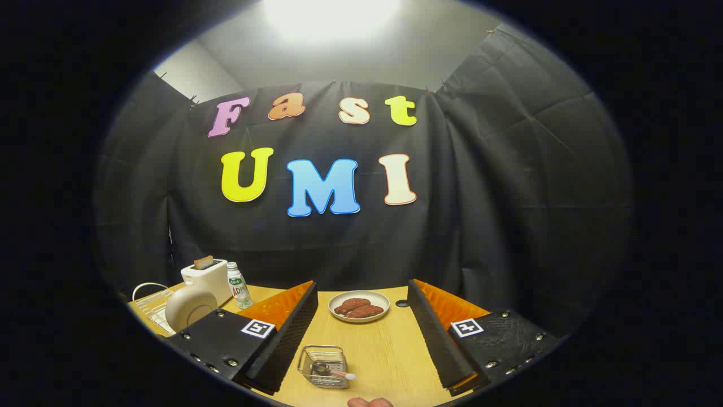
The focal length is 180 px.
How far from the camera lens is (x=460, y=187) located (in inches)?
32.93

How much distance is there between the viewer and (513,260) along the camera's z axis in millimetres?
580

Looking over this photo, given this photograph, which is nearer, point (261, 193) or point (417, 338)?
point (417, 338)

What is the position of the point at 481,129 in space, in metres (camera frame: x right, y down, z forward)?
(0.553, -0.450, 0.681)

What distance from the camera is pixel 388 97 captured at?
914 mm

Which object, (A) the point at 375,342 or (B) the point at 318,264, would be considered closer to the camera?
(A) the point at 375,342

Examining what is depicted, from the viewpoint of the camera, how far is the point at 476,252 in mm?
755

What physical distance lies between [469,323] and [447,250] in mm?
876

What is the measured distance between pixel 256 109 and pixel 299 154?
47.3 cm

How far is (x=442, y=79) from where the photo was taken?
0.848m

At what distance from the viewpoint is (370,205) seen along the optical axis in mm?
847

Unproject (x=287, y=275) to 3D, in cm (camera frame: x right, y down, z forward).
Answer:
(-36.4, 34.4, 75.7)

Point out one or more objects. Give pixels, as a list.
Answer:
- rack [152, 310]

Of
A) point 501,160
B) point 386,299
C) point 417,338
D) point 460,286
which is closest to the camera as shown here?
point 417,338

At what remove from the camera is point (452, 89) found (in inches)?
30.61

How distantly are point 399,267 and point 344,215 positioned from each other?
0.385 metres

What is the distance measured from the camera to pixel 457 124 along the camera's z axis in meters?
0.811

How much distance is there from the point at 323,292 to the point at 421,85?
1502 millimetres
